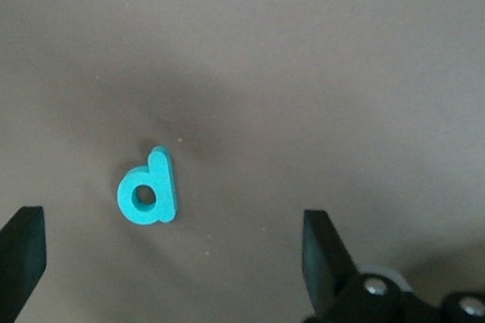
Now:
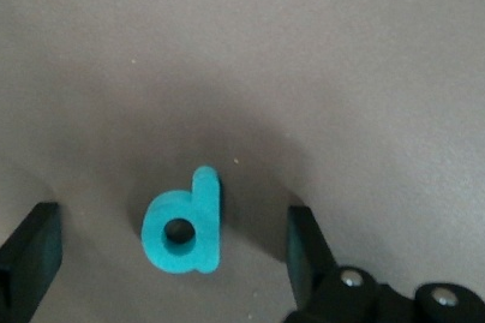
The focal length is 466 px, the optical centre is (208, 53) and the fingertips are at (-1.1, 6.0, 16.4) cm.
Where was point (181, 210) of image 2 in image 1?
[143, 179]
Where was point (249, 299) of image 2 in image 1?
[203, 238]
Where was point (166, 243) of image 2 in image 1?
[135, 203]
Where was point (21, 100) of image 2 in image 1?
[23, 114]
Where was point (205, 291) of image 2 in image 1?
[168, 235]
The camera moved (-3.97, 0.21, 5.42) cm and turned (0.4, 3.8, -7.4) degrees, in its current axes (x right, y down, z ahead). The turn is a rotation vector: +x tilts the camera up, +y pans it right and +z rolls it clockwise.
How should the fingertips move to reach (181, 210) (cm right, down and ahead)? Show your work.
In image 1: (143, 179)
Lens distortion: small
With the camera's turn undone = (143, 179) rotated by (-0.4, -3.8, 7.4) degrees = (95, 173)
Shift in x = 95 - 181 = -86 px
Pixels from centre = 95 - 208 = -113 px
Depth = (focal length × move right - pixels from centre × move ahead) / shift = (466 × (-3.97) - (-113) × 5.42) / (-86) = (-1850.02 - (-612.46)) / (-86) = -1237.56 / (-86) = 14.4 cm
Right of the camera = (x - centre x) × depth / focal length = (181 - 208) × 14.4 / 466 = -0.8 cm
Down from the camera = (y - centre y) × depth / focal length = (210 - 53) × 14.4 / 466 = 4.9 cm
Offset = (right, down, depth) - fingertips = (-0.8, 4.9, 14.4) - (-1.1, 6.0, 16.4) = (0.3, -1.1, -2.0) cm
Between the fingers? maybe
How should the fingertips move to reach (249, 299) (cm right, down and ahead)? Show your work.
In image 1: (203, 238)
Lens distortion: small
With the camera's turn undone = (203, 238) rotated by (-0.4, -3.8, 7.4) degrees = (148, 238)
Shift in x = 148 - 249 = -101 px
Pixels from centre = 148 - 208 = -60 px
Depth = (focal length × move right - pixels from centre × move ahead) / shift = (466 × (-3.97) - (-60) × 5.42) / (-101) = (-1850.02 - (-325.2)) / (-101) = -1524.82 / (-101) = 15.1 cm
Right of the camera = (x - centre x) × depth / focal length = (249 - 208) × 15.1 / 466 = 1.3 cm
Down from the camera = (y - centre y) × depth / focal length = (299 - 53) × 15.1 / 466 = 8.0 cm
Offset = (right, down, depth) - fingertips = (1.3, 8.0, 15.1) - (-1.1, 6.0, 16.4) = (2.4, 2.0, -1.3) cm
Between the fingers? no
